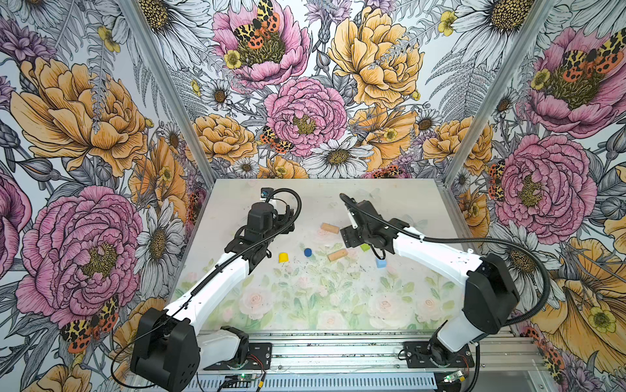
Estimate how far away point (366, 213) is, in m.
0.664
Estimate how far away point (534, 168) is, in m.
0.783
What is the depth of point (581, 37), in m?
0.641
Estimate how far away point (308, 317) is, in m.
0.825
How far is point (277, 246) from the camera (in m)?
0.995
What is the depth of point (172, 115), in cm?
93.9
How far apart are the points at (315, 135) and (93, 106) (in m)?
0.715
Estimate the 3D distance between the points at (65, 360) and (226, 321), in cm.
37.1
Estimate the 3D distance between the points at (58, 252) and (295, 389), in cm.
67.0
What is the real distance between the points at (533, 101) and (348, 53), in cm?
61.0
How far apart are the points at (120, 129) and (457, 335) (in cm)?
103.0
